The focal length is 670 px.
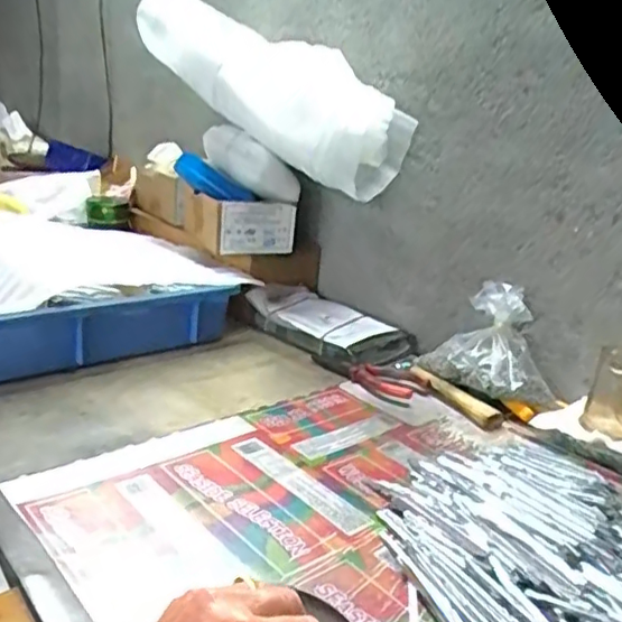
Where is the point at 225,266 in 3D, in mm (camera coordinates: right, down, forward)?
(-112, -59, 874)

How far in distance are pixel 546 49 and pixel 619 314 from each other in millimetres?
276

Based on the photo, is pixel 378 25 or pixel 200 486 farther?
pixel 378 25

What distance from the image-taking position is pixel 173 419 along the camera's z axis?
63.2cm

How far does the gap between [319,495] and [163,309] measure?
1.057ft

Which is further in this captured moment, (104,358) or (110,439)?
(104,358)

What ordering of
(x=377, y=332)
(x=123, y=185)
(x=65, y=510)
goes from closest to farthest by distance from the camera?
1. (x=65, y=510)
2. (x=377, y=332)
3. (x=123, y=185)

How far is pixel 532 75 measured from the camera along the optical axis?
70.2 centimetres

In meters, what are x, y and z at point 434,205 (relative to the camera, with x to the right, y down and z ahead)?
(0.150, -0.128, 0.820)

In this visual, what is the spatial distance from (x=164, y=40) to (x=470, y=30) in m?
0.42

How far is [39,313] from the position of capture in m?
0.66

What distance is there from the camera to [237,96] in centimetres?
85.6

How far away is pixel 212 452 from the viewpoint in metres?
0.59

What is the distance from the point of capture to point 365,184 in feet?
2.67

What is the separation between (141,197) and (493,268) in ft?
1.87

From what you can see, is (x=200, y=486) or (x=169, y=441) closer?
(x=200, y=486)

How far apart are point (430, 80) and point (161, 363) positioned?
1.498 ft

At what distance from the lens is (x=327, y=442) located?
628 millimetres

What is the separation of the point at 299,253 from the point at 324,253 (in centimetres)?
8.1

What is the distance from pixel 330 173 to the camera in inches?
32.09

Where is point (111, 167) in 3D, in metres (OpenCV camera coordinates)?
(-0.330, -0.237, 1.104)

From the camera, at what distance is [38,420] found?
61.1 cm

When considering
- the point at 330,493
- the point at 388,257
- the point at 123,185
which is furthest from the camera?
the point at 123,185
